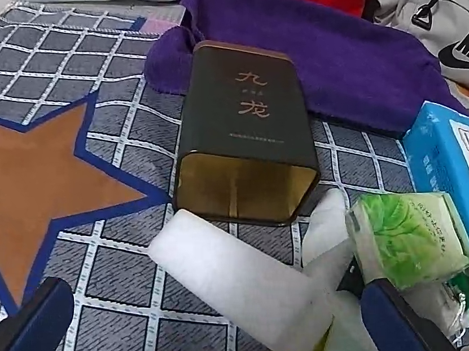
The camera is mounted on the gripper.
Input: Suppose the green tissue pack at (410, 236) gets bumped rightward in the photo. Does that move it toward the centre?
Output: No.
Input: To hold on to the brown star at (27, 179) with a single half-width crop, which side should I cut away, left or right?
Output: Right.
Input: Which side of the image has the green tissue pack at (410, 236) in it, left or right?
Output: Right.
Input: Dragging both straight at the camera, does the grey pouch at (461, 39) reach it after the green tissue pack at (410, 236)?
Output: Yes.
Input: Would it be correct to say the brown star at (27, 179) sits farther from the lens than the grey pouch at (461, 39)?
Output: No.
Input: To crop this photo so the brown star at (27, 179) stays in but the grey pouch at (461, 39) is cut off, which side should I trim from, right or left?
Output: Right.
